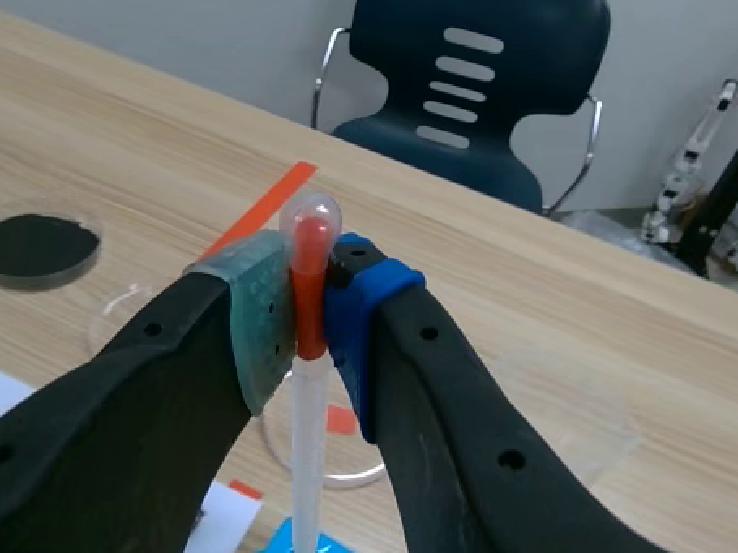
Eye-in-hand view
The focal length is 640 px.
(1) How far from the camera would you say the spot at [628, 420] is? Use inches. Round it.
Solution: Depth: 13 inches.
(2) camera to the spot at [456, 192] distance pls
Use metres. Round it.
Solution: 0.63 metres.
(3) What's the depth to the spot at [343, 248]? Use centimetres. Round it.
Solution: Looks like 11 centimetres.
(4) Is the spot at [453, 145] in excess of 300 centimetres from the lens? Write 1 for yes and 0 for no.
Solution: 0
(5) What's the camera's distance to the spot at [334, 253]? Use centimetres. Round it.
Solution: Around 11 centimetres.
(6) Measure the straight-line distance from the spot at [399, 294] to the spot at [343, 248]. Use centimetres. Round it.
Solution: roughly 2 centimetres
